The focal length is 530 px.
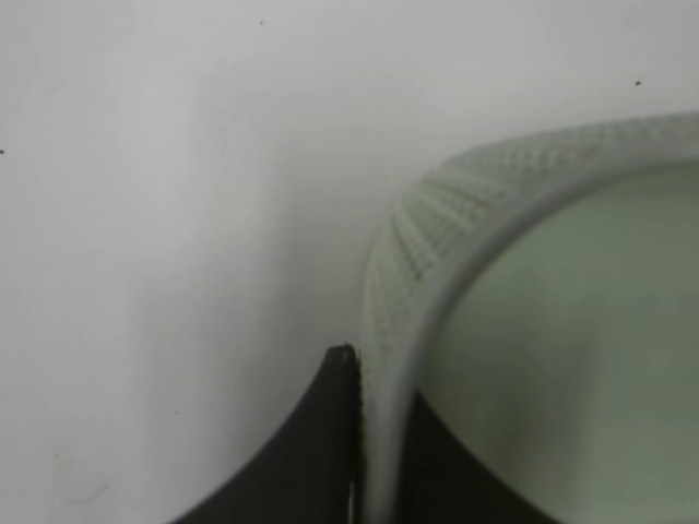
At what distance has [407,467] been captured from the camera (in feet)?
0.24

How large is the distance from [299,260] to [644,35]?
0.506ft

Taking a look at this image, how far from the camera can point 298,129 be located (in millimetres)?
194

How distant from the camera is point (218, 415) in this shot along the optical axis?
21.1 cm

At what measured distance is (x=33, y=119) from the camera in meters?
0.18

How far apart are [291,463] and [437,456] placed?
2.1 cm

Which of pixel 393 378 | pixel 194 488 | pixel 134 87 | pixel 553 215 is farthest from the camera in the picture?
pixel 194 488

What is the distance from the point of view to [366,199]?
202 millimetres

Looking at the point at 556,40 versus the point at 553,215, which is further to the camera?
the point at 556,40

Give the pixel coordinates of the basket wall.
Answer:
(437, 228)

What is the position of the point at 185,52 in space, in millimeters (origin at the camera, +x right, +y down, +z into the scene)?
(-58, -66, 186)

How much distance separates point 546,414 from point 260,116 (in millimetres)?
137

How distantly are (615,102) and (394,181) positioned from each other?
90 mm

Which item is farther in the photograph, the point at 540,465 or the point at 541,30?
the point at 541,30

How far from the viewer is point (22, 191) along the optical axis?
0.19 meters

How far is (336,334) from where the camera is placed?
0.21m

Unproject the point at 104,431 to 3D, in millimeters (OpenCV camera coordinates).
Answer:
(-95, 71, 207)

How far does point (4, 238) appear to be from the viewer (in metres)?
0.19
